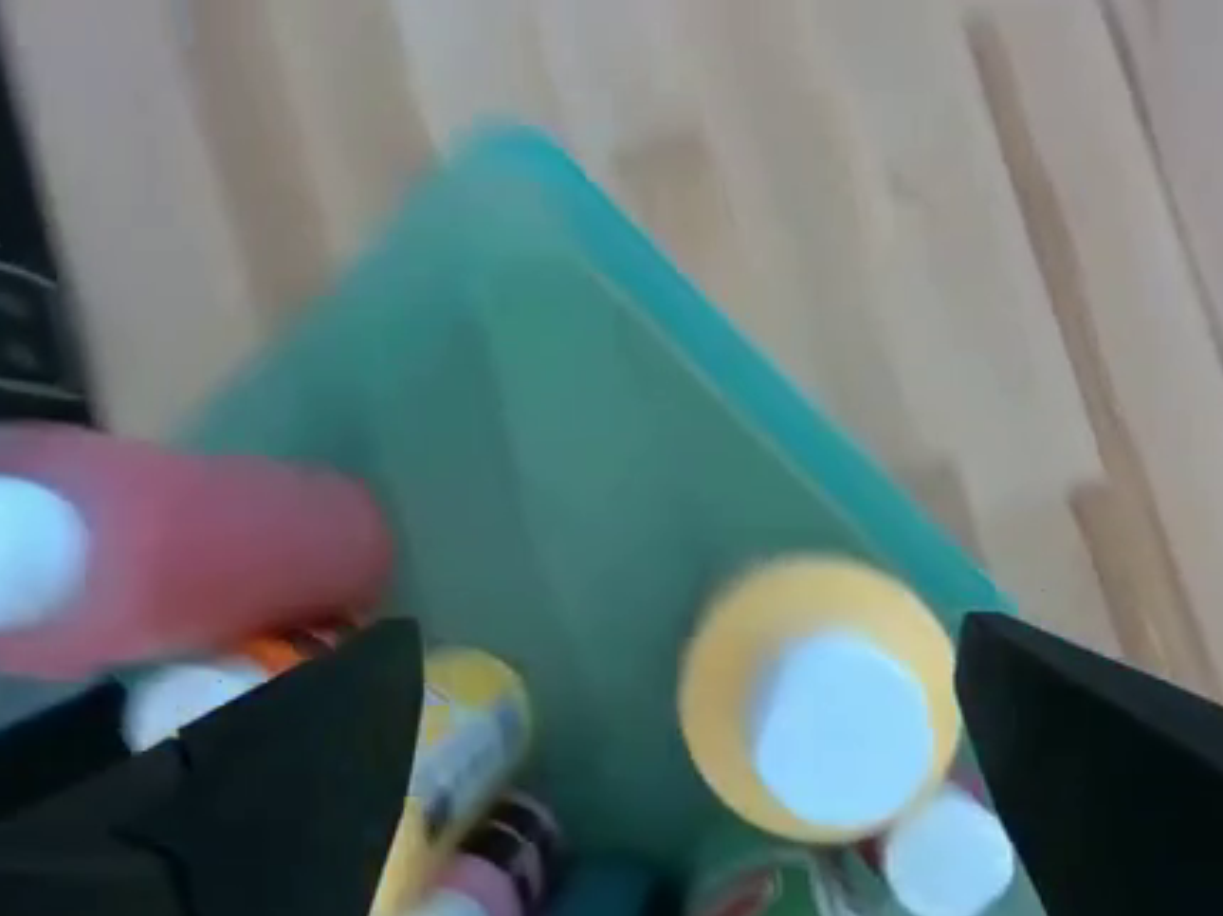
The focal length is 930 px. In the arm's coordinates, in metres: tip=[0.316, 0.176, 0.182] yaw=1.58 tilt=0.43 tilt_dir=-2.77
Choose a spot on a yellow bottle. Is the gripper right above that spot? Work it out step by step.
Yellow bottle: pixel (817, 701)
Where the gripper would land: (737, 617)
Error right in the image ≈ 0.013 m
Error up in the image ≈ -0.011 m
Image right, in the arm's axes = (cos(yaw), sin(yaw)) = (cos(1.58), sin(1.58)) = (-0.009, 1.000)
Image up, in the arm's axes = (-sin(yaw), cos(yaw)) = (-1.000, -0.009)
Move = error right * image right + error up * image up = 0.013 * (-0.009, 1.000) + (-0.011) * (-1.000, -0.009) = (0.011, 0.013) m
New position = tip + move = (0.316, 0.176) + (0.011, 0.013) = (0.327, 0.189) m
Distance to move = sqrt(0.011^2 + 0.013^2) = 0.017 m
Lined up (within 0.02 m)? 0.017 < 0.02, so yes
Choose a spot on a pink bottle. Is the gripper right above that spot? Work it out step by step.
Pink bottle: pixel (98, 550)
Where the gripper would land: (737, 617)
Error right in the image ≈ -0.118 m
Error up in the image ≈ 0.012 m
Image right, in the arm's axes = (cos(yaw), sin(yaw)) = (cos(1.58), sin(1.58)) = (-0.009, 1.000)
Image up, in the arm's axes = (-sin(yaw), cos(yaw)) = (-1.000, -0.009)
Move = error right * image right + error up * image up = -0.118 * (-0.009, 1.000) + 0.012 * (-1.000, -0.009) = (-0.011, -0.118) m
New position = tip + move = (0.316, 0.176) + (-0.011, -0.118) = (0.305, 0.058) m
Distance to move = sqrt((-0.011)^2 + (-0.118)^2) = 0.119 m
Lined up (within 0.02 m)? 0.119 >= 0.02, so no
